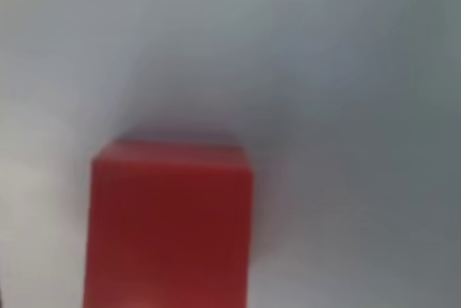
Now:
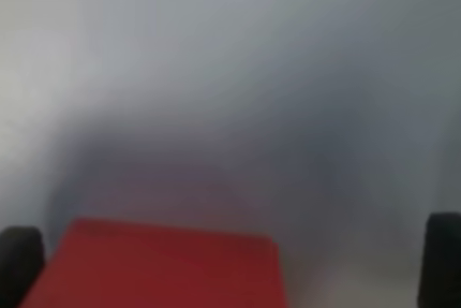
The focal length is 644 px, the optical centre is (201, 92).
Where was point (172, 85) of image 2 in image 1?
[157, 42]
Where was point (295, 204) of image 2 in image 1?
[235, 113]
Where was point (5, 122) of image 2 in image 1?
[57, 69]
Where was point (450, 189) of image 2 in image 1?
[326, 99]
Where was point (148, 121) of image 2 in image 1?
[144, 65]
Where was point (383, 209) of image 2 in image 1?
[288, 114]
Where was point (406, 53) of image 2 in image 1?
[295, 18]
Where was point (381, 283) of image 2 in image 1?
[289, 160]
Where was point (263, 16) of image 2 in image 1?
[210, 0]
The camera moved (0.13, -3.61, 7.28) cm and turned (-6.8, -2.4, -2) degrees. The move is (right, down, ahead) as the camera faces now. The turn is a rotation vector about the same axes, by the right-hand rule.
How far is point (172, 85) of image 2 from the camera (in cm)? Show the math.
Match in image 1: (157, 42)
Lens distortion: small
Without the rotation = (157, 42) rotated by (6.8, 2.4, 2) degrees = (187, -37)
Disparity in y = -37 - 85 = -122 px
Pixels from centre = -37 - 92 = -129 px
Depth = (focal length · move down - pixels from centre · move ahead) / disparity = (644 · (-3.61) - (-129) · 7.28) / (-122) = (-2324.84 - (-939.12)) / (-122) = -1385.72 / (-122) = 11.4 cm
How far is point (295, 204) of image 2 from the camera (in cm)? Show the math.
Match in image 1: (235, 113)
Lens distortion: small
Without the rotation = (235, 113) rotated by (6.8, 2.4, 2) degrees = (263, 38)
Disparity in y = 38 - 204 = -166 px
Pixels from centre = 38 - 92 = -54 px
Depth = (focal length · move down - pixels from centre · move ahead) / disparity = (644 · (-3.61) - (-54) · 7.28) / (-166) = (-2324.84 - (-393.12)) / (-166) = -1931.72 / (-166) = 11.6 cm
